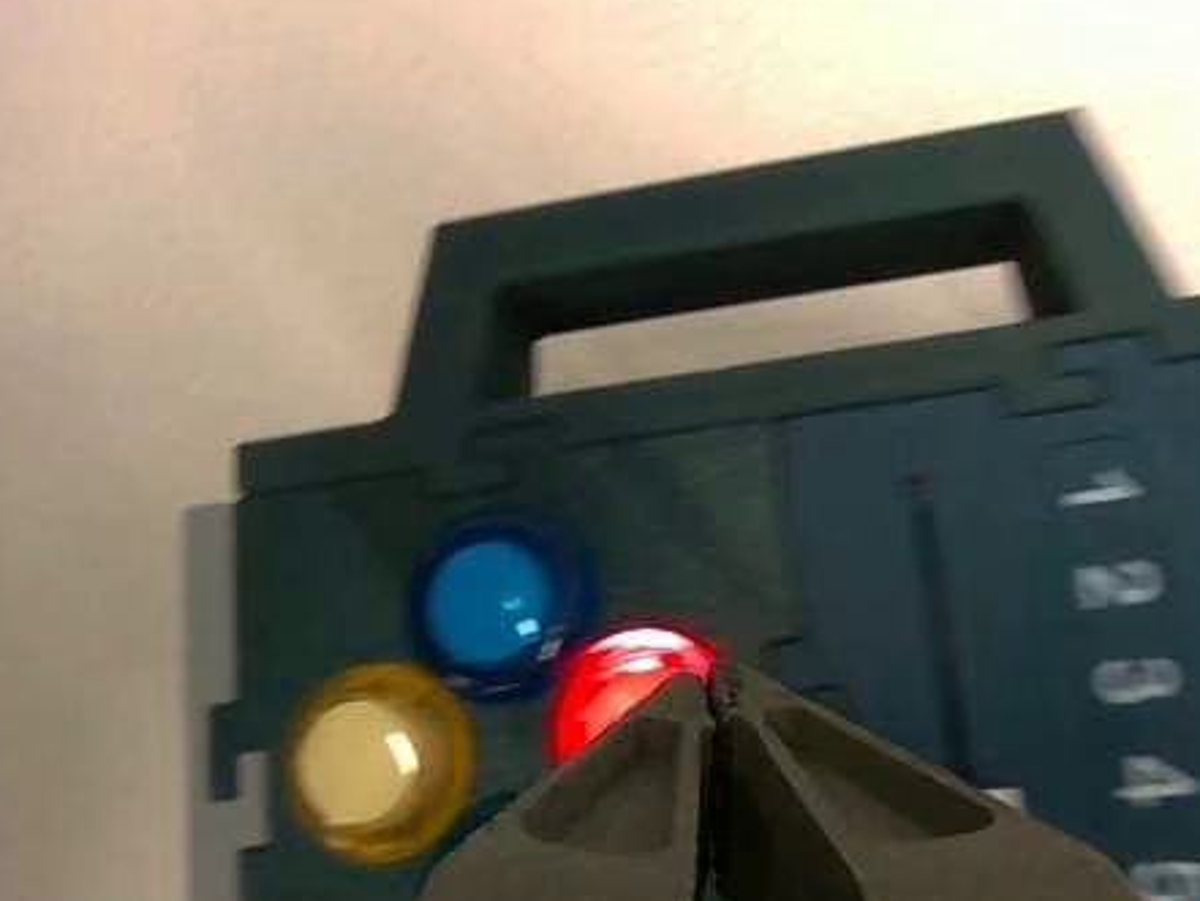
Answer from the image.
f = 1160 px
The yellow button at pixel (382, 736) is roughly 31 mm across.
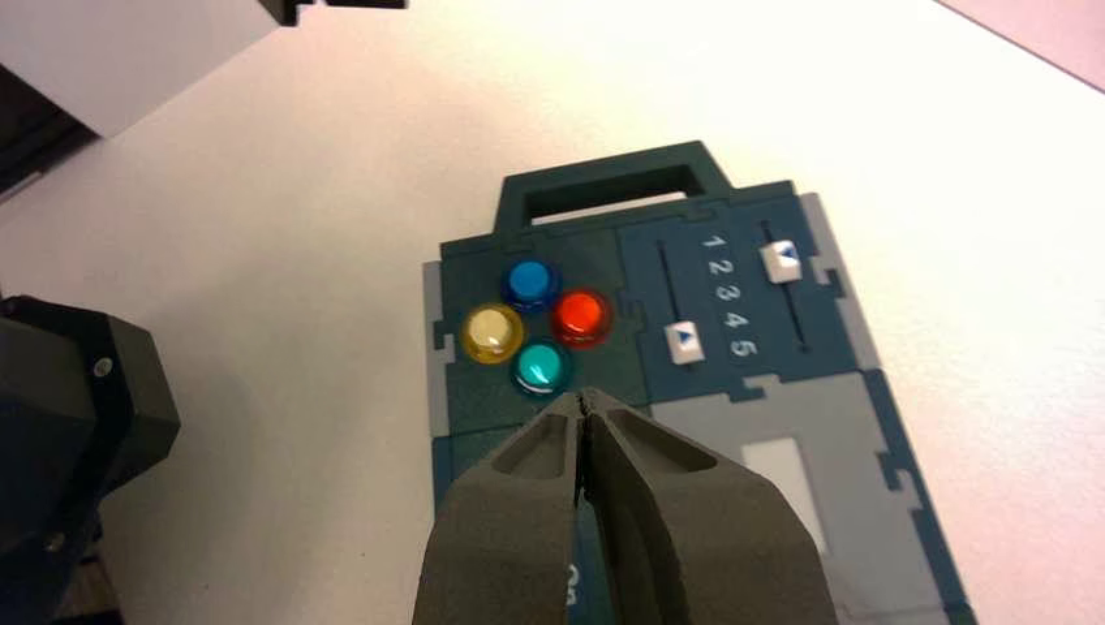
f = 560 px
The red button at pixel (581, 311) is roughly 29 mm across.
